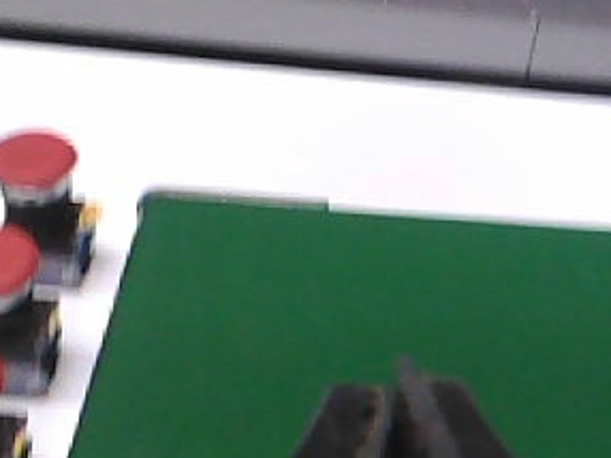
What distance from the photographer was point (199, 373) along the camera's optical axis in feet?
1.263

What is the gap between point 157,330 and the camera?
0.399 metres

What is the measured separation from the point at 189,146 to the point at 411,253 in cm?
18.7

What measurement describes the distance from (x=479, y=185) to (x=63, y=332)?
0.226 m

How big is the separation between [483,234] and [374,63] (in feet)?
0.712

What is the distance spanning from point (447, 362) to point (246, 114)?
0.818 feet

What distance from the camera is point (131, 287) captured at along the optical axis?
1.362 ft

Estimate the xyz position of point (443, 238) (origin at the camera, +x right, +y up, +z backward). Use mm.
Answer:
(58, -4, -435)

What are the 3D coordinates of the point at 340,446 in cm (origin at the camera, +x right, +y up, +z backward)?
(0.3, -2.1, -10.0)

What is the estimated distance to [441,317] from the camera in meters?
0.406

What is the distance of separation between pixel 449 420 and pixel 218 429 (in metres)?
0.272

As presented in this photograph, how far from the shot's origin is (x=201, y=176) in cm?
55.6

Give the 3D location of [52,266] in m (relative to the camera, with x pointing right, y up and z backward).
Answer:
(-0.115, -0.017, -0.491)

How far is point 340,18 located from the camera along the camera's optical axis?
0.602m

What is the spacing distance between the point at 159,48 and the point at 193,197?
21.5 cm

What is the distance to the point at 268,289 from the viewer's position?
41.4 centimetres

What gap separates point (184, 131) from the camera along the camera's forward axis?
0.581 meters

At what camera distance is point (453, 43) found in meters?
0.606
